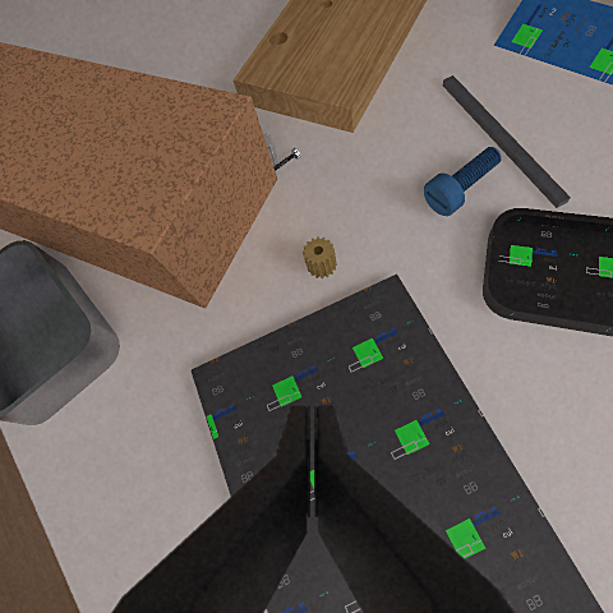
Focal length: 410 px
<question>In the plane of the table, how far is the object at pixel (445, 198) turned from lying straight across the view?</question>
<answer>approx. 38 deg</answer>
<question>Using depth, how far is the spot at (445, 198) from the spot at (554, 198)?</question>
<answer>approx. 0.085 meters</answer>
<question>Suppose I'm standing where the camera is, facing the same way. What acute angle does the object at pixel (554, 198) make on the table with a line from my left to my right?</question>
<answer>approx. 65 deg</answer>
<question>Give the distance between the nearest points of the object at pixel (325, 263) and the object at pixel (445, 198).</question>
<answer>approx. 0.085 meters</answer>
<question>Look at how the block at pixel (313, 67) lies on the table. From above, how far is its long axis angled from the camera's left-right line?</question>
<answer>approx. 64 deg</answer>
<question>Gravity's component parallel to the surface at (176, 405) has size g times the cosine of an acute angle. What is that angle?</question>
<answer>approx. 90 deg</answer>
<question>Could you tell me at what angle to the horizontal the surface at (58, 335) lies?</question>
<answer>approx. 0 deg</answer>
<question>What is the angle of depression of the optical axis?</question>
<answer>approx. 66 deg</answer>
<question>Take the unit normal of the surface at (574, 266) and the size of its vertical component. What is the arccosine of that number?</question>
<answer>approx. 0 deg</answer>
